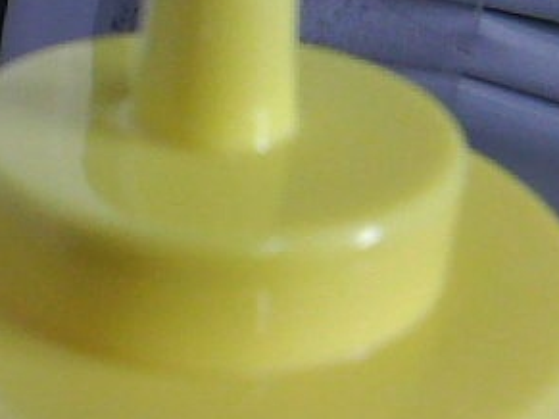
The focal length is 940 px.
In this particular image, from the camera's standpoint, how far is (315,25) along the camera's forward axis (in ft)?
1.316

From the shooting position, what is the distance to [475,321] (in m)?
0.069

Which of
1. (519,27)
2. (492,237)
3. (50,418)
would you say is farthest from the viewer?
(519,27)

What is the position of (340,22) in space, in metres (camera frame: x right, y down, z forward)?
(0.027, -0.083, 0.436)

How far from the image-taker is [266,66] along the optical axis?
6.8cm

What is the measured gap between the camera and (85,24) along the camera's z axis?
332 mm

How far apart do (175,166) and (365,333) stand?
0.017 m

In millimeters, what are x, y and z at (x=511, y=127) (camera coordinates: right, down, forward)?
(209, -73, 900)

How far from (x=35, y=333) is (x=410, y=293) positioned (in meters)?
0.026

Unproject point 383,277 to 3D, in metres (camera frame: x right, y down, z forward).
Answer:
(0.007, 0.005, 0.064)

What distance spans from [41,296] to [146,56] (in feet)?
0.065

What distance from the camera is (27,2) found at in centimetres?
34.1

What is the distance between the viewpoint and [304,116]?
2.90 inches

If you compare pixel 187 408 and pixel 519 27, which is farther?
pixel 519 27

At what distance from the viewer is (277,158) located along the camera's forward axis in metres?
0.067

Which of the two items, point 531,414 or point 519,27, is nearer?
point 531,414

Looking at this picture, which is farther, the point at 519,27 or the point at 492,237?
the point at 519,27

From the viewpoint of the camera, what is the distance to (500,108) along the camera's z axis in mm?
900

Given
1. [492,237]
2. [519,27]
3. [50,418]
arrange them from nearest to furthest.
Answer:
[50,418] → [492,237] → [519,27]

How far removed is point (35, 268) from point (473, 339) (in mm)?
31

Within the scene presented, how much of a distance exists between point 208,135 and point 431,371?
0.073ft

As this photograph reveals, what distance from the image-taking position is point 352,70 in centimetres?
8.2
